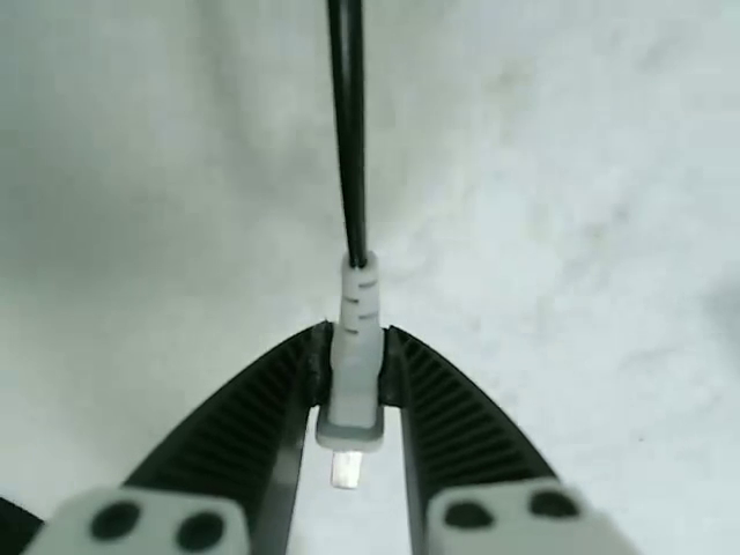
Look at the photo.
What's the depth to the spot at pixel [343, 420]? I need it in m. 0.122 m
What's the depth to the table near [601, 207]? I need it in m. 0.138 m
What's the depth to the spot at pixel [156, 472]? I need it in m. 0.084 m
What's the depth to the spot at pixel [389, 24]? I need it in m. 0.121 m
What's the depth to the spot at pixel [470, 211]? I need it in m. 0.141 m
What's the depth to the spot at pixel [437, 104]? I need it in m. 0.128 m
